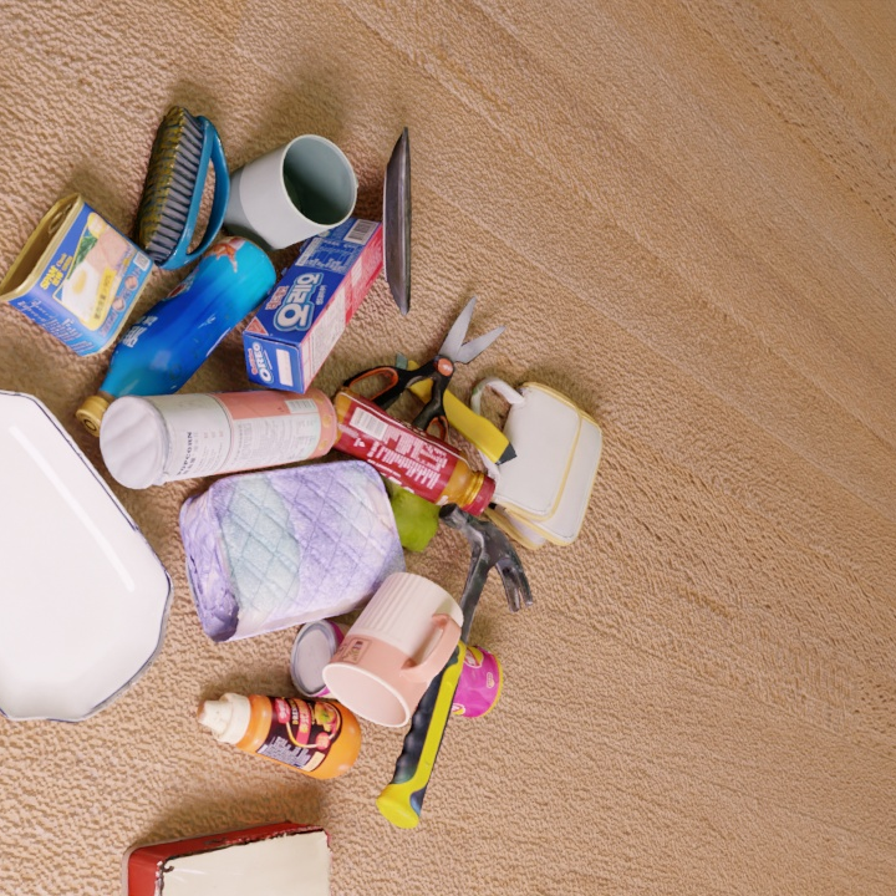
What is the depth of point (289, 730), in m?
0.950
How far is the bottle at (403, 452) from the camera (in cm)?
106.7
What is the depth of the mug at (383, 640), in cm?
95.9
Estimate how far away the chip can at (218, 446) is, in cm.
94.5
